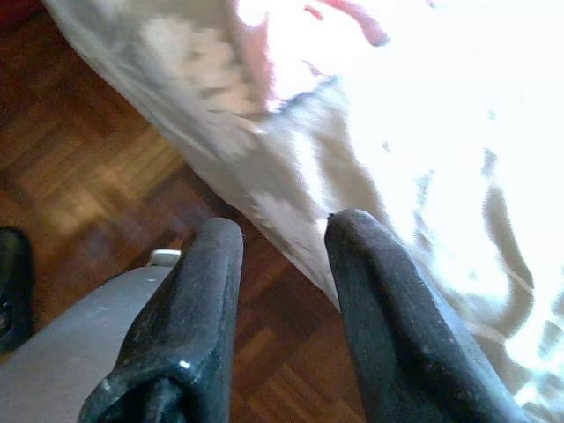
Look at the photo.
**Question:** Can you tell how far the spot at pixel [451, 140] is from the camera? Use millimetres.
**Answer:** Approximately 217 mm.

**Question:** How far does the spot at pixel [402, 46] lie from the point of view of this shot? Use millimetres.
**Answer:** That's 204 mm.

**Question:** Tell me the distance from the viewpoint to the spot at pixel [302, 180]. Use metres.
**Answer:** It's 0.242 m away.

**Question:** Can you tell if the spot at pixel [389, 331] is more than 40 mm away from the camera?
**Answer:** yes

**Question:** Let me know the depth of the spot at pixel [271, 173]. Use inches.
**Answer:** Estimated at 10.1 in.

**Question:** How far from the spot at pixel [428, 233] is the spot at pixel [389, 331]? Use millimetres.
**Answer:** Somewhere around 189 mm.

